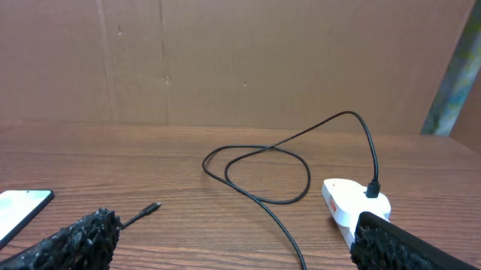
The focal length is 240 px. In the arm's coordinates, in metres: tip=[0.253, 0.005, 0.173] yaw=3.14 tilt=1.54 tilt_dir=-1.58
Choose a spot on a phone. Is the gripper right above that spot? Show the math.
Phone: at (22, 202)
Where the gripper would land: below the image
Gap right in the image ≈ -0.304 m
Gap up in the image ≈ 0.197 m
Image right, in the arm's axes = (cos(yaw), sin(yaw)) = (cos(3.14), sin(3.14)) = (-1.000, 0.002)
Image up, in the arm's axes = (-sin(yaw), cos(yaw)) = (-0.002, -1.000)
Move = gap right · image right + gap up · image up = -0.304 · (-1.000, 0.002) + 0.197 · (-0.002, -1.000) = (0.304, -0.198) m
Goal = tip + move = (0.253, 0.005) + (0.304, -0.198) = (0.557, -0.193) m
Distance to move = √(0.304² + (-0.198)²) = 0.363 m
Lined up (within 0.02 m)? 0.363 ≥ 0.02, so no
